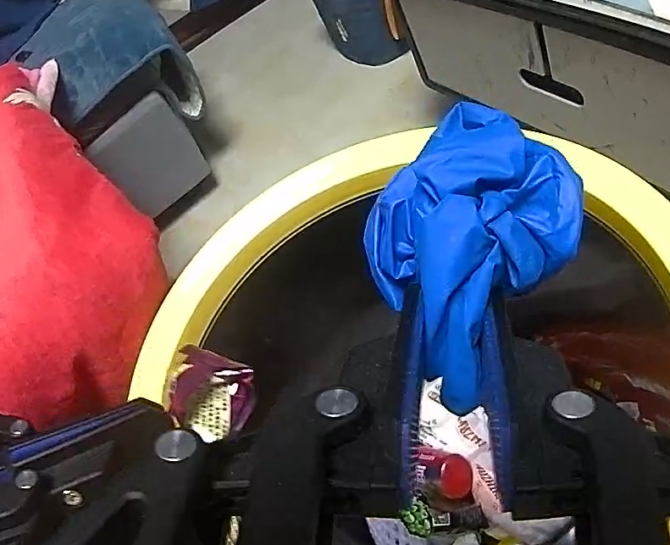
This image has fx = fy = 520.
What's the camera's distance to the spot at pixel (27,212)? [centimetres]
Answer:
Its depth is about 27.7 centimetres.
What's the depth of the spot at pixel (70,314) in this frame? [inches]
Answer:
Approximately 9.5 inches.
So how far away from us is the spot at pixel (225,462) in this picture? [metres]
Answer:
0.082 metres.
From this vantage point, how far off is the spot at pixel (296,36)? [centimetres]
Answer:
156.8 centimetres from the camera.
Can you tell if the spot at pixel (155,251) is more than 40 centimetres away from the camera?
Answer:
No
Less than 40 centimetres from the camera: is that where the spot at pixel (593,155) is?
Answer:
Yes
